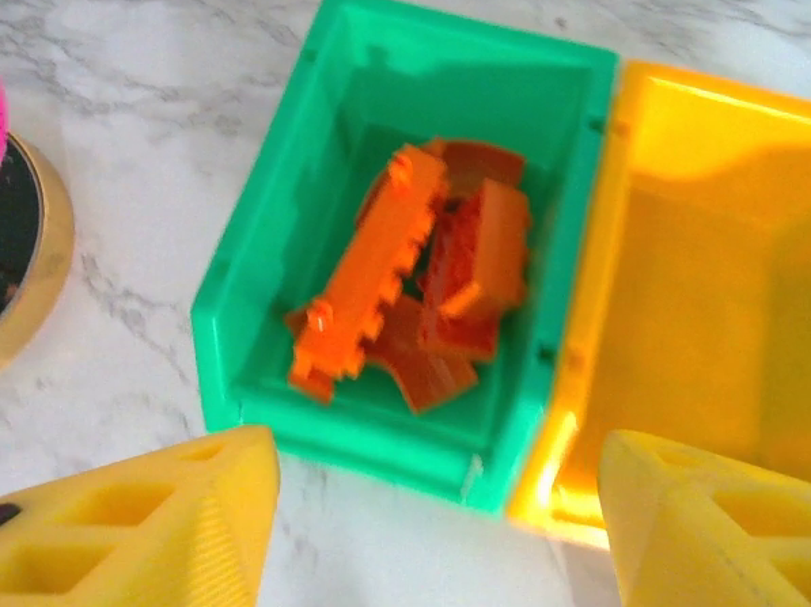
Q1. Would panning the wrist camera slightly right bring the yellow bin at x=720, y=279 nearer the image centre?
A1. Yes.

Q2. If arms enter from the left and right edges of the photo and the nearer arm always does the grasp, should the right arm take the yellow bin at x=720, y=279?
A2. Yes.

